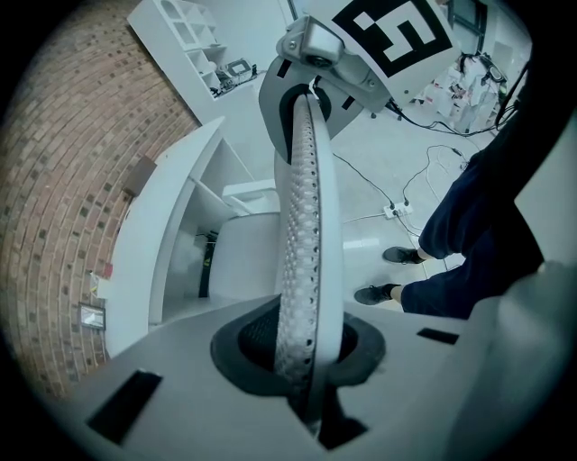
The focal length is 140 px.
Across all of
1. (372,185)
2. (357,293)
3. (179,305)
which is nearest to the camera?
(179,305)

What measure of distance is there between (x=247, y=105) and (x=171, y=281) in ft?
4.48

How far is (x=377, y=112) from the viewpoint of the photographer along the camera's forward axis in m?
1.31

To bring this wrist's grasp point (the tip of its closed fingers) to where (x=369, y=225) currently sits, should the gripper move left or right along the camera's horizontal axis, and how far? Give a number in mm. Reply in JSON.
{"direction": "right", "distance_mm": 518}

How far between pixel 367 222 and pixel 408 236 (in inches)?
11.81

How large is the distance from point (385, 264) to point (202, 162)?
107.9 cm

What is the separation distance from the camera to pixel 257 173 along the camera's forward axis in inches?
51.93

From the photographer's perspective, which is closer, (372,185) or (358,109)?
(358,109)

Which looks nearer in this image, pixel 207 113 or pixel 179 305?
pixel 179 305

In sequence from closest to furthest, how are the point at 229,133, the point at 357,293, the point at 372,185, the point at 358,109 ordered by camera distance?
the point at 358,109, the point at 357,293, the point at 372,185, the point at 229,133

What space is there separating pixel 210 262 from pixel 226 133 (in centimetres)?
118.5

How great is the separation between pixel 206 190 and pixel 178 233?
47.0cm

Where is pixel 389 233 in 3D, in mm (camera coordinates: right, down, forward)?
(652, 37, 778)

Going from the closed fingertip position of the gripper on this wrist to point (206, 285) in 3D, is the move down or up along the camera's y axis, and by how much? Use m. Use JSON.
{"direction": "down", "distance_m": 0.415}

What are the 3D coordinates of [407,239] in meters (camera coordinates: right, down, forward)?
(0.768, 0.073, 0.728)

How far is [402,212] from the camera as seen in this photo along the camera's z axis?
2.561 ft

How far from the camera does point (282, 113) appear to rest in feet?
0.36

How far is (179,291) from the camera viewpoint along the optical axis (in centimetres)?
66.0

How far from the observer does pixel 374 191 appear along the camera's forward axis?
0.92 m

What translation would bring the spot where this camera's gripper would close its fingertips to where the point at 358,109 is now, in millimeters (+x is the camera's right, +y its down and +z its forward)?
(56, -165, -15)

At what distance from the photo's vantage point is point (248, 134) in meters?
1.10

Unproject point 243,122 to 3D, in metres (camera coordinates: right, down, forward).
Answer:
(-0.407, -0.930, 0.978)

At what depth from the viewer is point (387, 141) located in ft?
3.54

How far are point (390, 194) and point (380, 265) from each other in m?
0.55

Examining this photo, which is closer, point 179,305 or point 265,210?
point 179,305

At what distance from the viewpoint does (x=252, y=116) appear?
939mm

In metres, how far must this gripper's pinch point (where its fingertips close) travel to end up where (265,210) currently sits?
0.95
